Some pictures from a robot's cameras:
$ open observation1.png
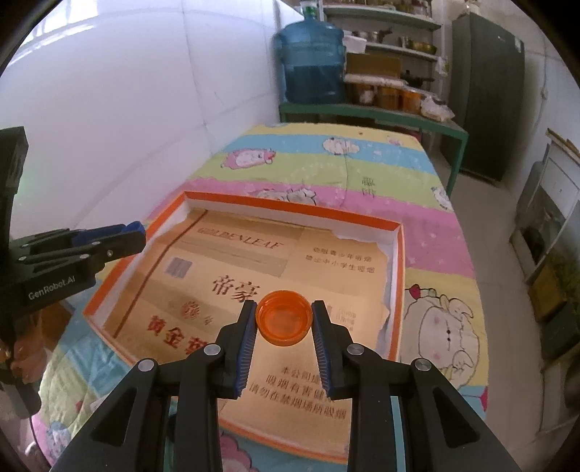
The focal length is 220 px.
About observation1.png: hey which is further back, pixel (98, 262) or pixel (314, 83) pixel (314, 83)
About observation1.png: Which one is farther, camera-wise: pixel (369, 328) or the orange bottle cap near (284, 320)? pixel (369, 328)
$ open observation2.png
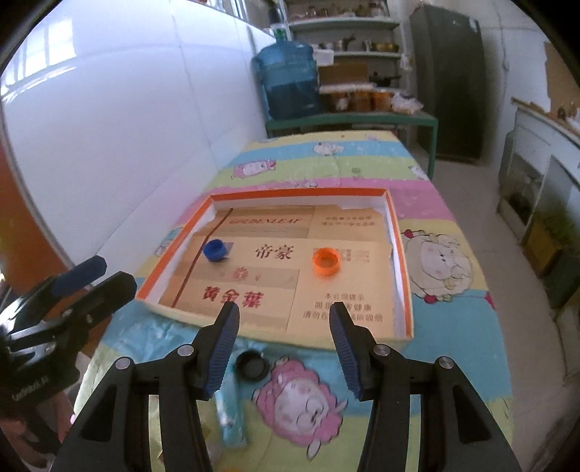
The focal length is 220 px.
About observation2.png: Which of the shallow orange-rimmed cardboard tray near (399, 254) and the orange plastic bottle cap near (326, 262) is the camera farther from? the orange plastic bottle cap
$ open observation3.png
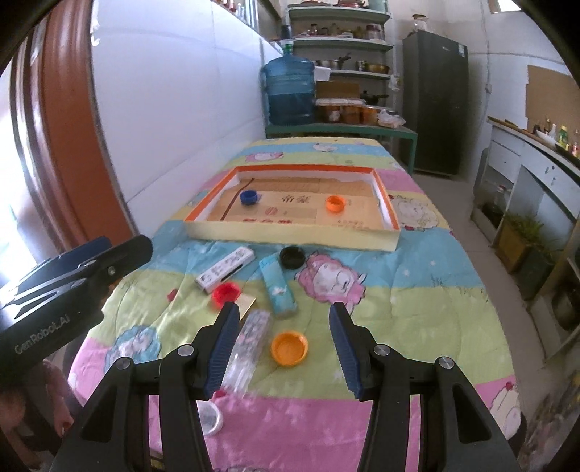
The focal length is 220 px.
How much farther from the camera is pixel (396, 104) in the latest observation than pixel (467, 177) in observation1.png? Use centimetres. 28.6 centimeters
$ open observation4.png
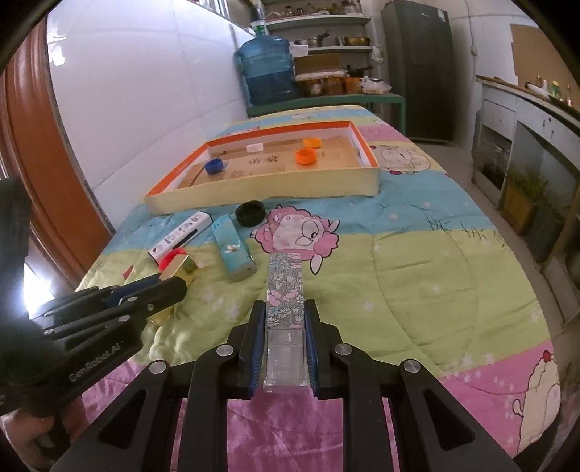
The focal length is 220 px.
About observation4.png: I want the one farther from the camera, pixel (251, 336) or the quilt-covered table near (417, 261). the quilt-covered table near (417, 261)
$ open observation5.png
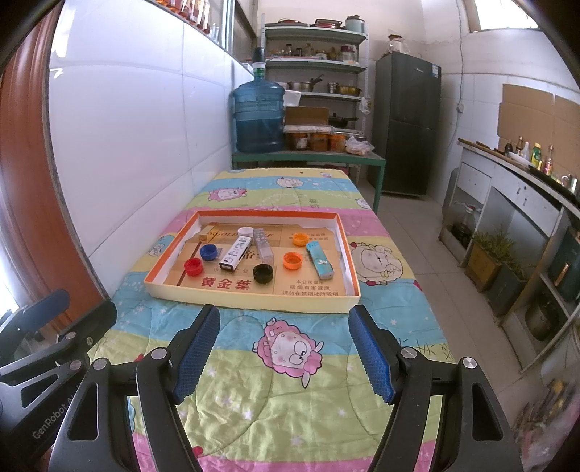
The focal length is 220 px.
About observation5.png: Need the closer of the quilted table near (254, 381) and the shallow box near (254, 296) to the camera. the quilted table
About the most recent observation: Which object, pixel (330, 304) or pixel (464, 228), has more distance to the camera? pixel (464, 228)
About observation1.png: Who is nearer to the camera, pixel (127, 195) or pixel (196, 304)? pixel (196, 304)
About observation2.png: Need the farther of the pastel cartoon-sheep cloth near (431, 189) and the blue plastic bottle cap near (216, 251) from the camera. the pastel cartoon-sheep cloth
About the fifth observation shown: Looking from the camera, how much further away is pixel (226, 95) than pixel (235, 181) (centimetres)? approx. 14.1 centimeters
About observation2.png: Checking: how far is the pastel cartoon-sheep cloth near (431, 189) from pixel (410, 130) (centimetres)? approx. 198.5 centimeters
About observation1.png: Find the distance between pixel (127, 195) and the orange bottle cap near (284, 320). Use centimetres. approx. 34.2 centimeters
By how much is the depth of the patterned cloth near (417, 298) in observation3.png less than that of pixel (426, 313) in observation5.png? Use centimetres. 5.9 centimeters
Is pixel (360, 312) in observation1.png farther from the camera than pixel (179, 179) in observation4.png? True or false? false
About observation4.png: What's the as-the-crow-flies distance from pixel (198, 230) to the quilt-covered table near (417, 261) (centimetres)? approx. 21.0 centimeters
